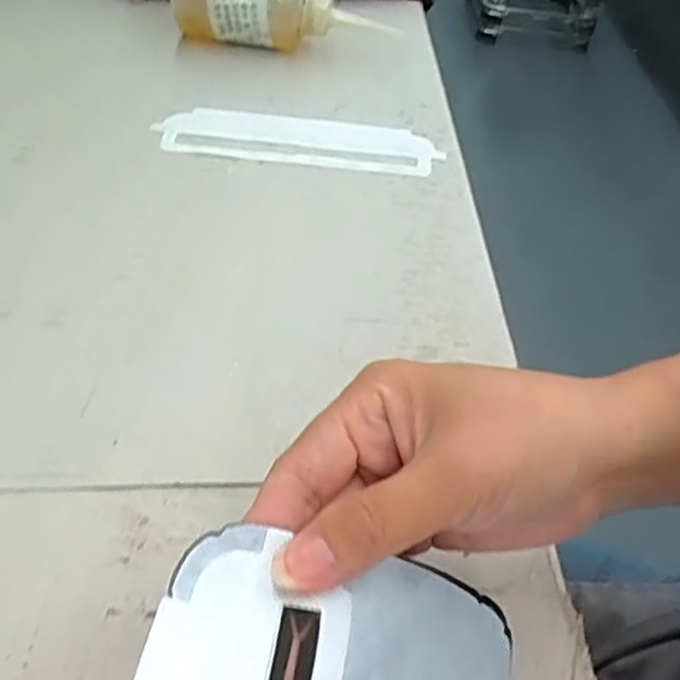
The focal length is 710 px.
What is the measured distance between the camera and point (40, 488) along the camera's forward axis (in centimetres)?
30.1

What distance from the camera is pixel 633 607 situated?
0.44m

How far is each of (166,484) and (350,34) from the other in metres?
0.38

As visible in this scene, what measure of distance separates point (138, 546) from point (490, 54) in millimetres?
1993

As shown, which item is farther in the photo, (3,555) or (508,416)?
(3,555)

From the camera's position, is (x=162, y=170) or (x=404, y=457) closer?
(x=404, y=457)

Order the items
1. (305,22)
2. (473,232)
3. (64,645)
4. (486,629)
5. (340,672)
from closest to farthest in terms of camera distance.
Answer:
(340,672), (486,629), (64,645), (473,232), (305,22)

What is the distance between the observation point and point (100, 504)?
11.78 inches

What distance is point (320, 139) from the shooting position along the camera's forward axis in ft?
1.56

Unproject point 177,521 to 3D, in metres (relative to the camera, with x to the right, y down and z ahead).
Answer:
(-0.068, 0.076, 0.297)

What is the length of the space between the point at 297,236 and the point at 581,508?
243 millimetres

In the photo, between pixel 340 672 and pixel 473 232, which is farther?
pixel 473 232

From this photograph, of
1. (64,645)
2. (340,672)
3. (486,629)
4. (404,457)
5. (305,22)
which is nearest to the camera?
(340,672)

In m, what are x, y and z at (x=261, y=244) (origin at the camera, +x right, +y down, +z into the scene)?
(-0.045, -0.054, 0.403)

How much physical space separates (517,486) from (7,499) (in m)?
0.21

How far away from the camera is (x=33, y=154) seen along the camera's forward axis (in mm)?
445

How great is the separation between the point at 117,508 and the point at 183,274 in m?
0.14

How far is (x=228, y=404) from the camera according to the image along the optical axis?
1.099 feet

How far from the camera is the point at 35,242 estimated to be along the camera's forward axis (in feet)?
1.30

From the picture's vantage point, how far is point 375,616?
0.20m

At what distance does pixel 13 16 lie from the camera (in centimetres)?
56.5

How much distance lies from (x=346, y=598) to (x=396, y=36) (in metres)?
0.45

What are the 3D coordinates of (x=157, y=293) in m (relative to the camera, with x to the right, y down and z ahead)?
(-0.096, -0.024, 0.374)
